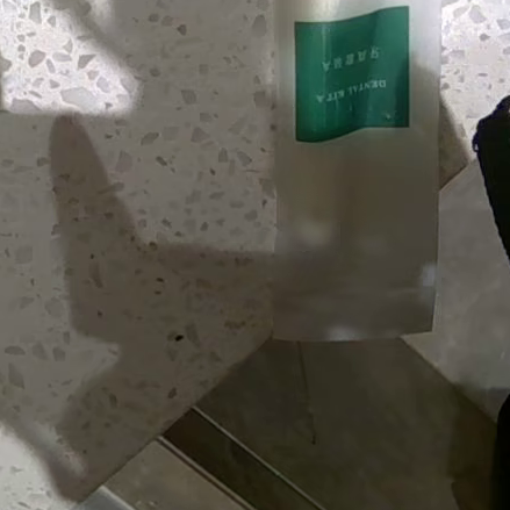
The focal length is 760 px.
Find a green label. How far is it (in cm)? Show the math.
Pixel: (353, 65)
Endpoints: (295, 74), (409, 74)
Apparent span = 409 - 295 = 114 px
Real span ≈ 2.7 cm
Depth = focal length × real span / apparent span = 760 × 2.7 / 114 = 18.0 cm
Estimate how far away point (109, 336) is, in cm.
21.2
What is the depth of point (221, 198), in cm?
19.4
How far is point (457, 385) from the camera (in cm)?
124.1
